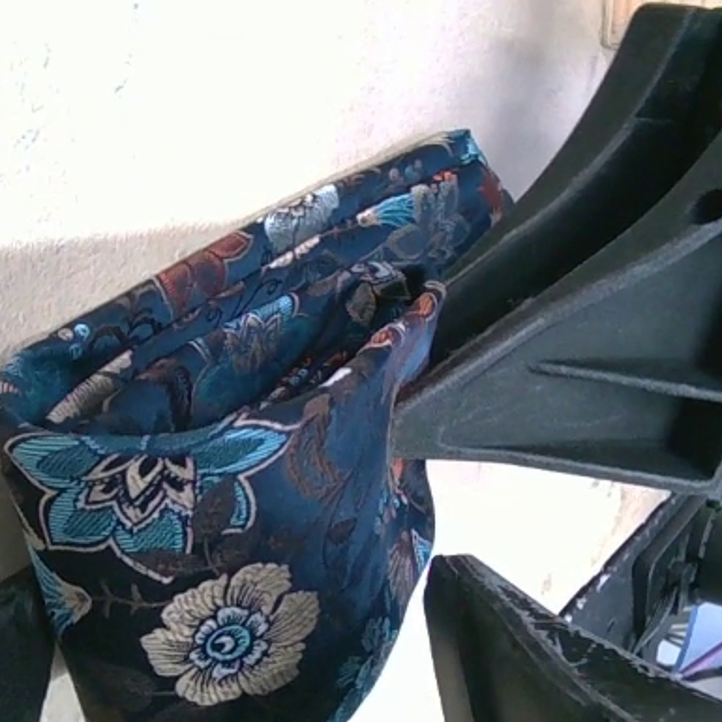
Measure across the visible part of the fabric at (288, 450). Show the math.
True span ≈ 8.5 cm
Endpoints: (191, 255), (389, 651)
Apparent span = √((389 - 191)² + (651 - 255)²) = 443 px
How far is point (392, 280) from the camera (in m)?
0.190
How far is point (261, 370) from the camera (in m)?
0.164
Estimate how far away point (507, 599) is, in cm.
12.2
